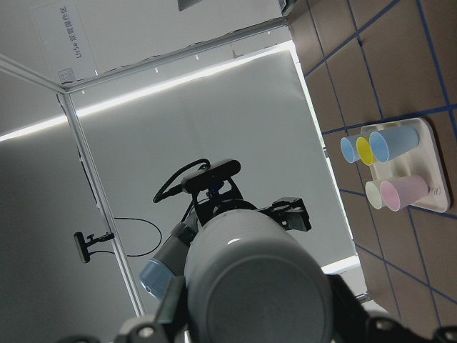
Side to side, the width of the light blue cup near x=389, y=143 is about 6.3 centimeters.
